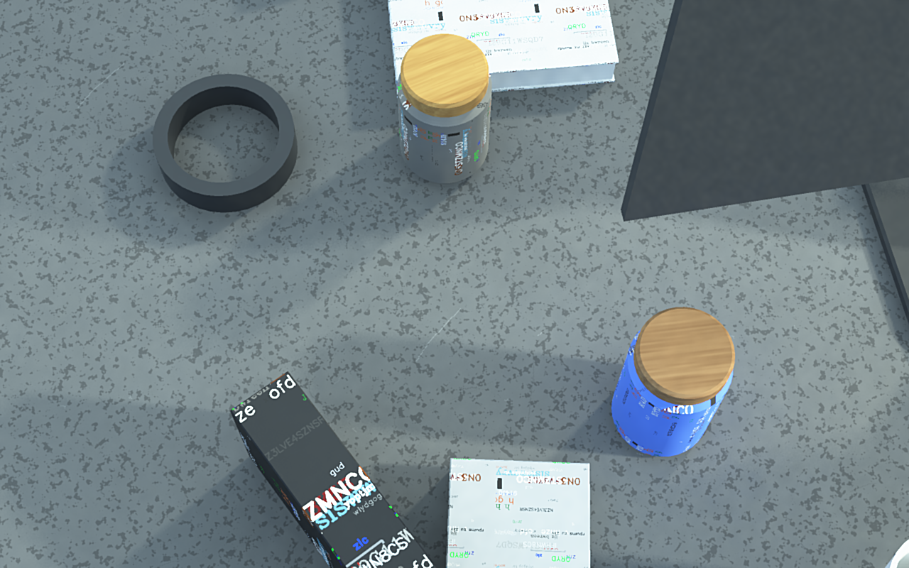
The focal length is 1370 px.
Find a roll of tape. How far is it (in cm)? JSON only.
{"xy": [209, 99], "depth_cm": 95.8}
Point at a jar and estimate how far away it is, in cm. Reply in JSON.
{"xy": [444, 108], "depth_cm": 85.5}
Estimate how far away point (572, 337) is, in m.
0.898
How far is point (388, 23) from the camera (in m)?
1.000
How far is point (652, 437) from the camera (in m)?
0.830
